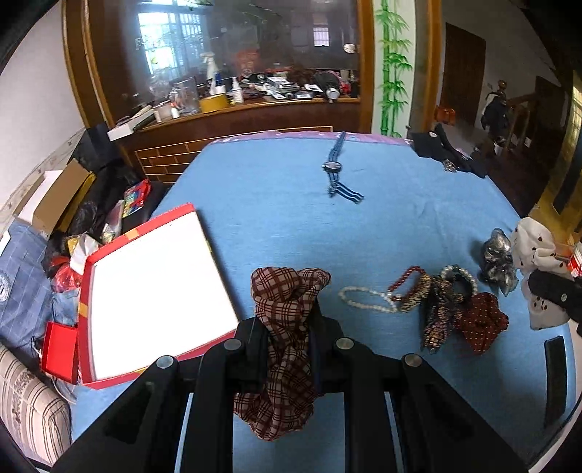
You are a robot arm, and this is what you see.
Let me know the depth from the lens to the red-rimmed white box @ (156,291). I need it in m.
roughly 0.294 meters

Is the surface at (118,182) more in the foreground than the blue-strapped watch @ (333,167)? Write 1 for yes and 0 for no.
0

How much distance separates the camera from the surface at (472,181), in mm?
roughly 440 millimeters

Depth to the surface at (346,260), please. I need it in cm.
roughly 31.9 centimeters

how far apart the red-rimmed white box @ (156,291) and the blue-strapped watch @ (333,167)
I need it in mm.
roughly 425 millimeters

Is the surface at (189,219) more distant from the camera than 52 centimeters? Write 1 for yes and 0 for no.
0

